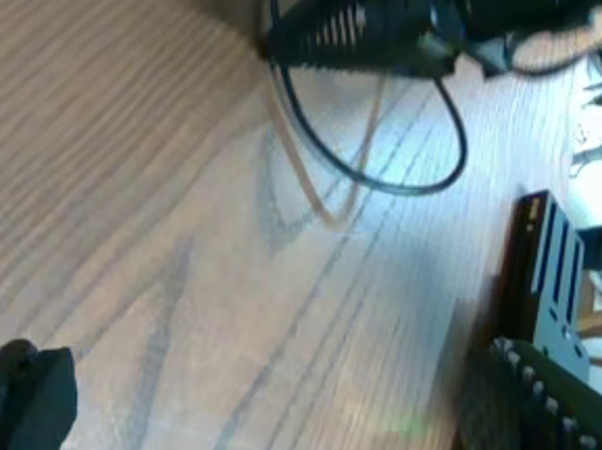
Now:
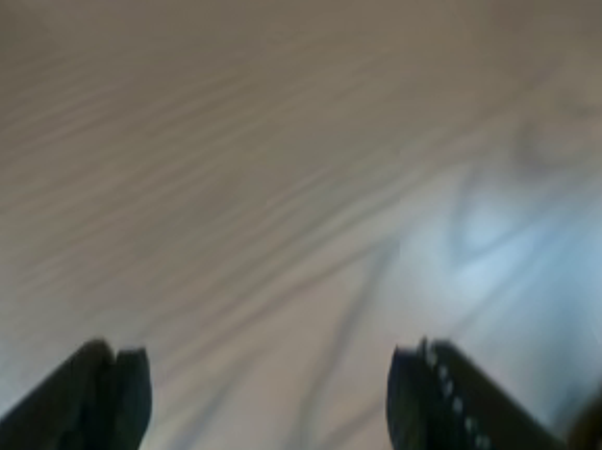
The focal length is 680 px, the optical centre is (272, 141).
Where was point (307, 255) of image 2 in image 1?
[66, 322]
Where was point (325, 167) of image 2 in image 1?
[61, 208]
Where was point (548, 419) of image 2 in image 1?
[437, 359]
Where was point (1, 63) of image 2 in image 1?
out of view
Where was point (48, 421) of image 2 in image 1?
on the gripper
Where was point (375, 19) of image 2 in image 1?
[81, 10]
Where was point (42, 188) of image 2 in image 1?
out of view
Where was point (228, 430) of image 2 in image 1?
out of view
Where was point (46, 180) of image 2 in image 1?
out of view
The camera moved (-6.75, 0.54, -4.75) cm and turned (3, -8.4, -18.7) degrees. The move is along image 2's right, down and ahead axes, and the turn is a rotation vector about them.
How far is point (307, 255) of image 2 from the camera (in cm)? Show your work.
In image 1: (66, 322)
Lens distortion: small
Corrected for the turn = (66, 322) rotated by (-3, 8.4, 18.7) degrees = (116, 294)
Disparity in x = 116 - 307 = -191 px
Pixels from centre = 116 - 272 = -156 px
Depth = (focal length × move right - pixels from centre × move ahead) / disparity = (680 × (-6.75) - (-156) × (-4.75)) / (-191) = (-4590 - 741) / (-191) = -5331 / (-191) = 27.9 cm
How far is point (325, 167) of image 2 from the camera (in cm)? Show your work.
In image 1: (61, 208)
Lens distortion: small
Corrected for the turn = (61, 208) rotated by (-3, 8.4, 18.7) degrees = (149, 187)
Disparity in x = 149 - 325 = -176 px
Pixels from centre = 149 - 272 = -123 px
Depth = (focal length × move right - pixels from centre × move ahead) / disparity = (680 × (-6.75) - (-123) × (-4.75)) / (-176) = (-4590 - 584.25) / (-176) = -5174.25 / (-176) = 29.4 cm
